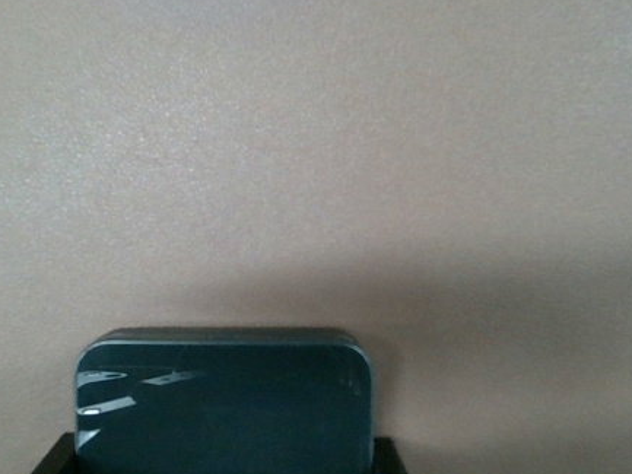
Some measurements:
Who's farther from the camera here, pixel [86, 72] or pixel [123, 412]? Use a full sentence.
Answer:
Of pixel [86, 72] and pixel [123, 412], the one farther from the camera is pixel [86, 72].
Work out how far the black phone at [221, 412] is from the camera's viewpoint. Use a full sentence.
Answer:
Along the camera's viewing axis, the black phone at [221, 412] is 5.1 inches out.
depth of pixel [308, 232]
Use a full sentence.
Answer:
From the look of it, pixel [308, 232] is 5.9 inches from the camera.
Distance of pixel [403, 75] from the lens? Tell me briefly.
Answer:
The depth of pixel [403, 75] is 5.9 inches.
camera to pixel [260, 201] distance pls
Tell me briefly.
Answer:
The z-distance from the camera to pixel [260, 201] is 5.9 inches.
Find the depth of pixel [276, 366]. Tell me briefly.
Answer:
Pixel [276, 366] is at a depth of 5.2 inches.
